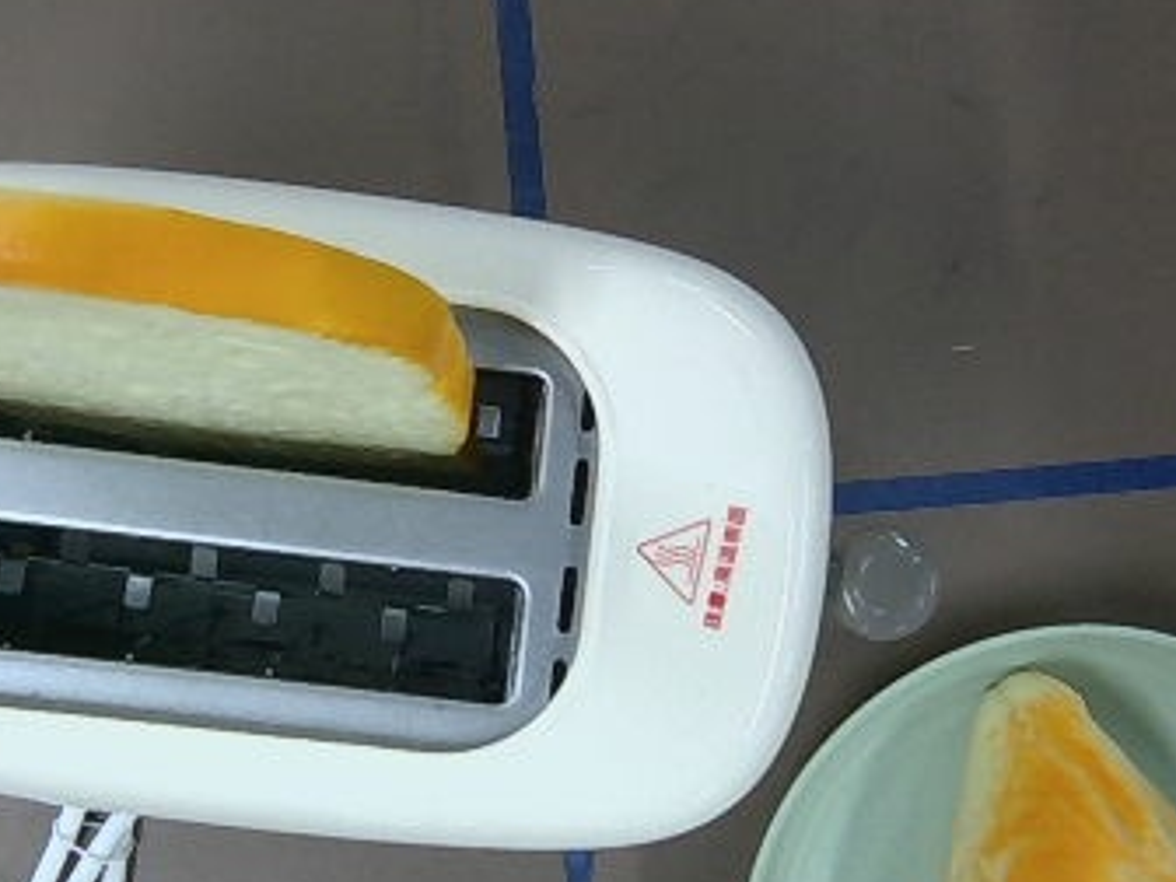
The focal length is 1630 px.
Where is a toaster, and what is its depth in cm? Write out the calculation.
Position in the image: (530, 642)
Edges: (241, 824), (316, 192)
Span in the image = sqrt((316 - 241)^2 + (824 - 192)^2) = 636 px
Physical span ≈ 12.9 cm
Depth = focal length * physical span / span in the image = 1630 * 12.9 / 636 = 33.1 cm
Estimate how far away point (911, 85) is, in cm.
48.2
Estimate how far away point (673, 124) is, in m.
0.481
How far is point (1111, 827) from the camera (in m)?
0.462
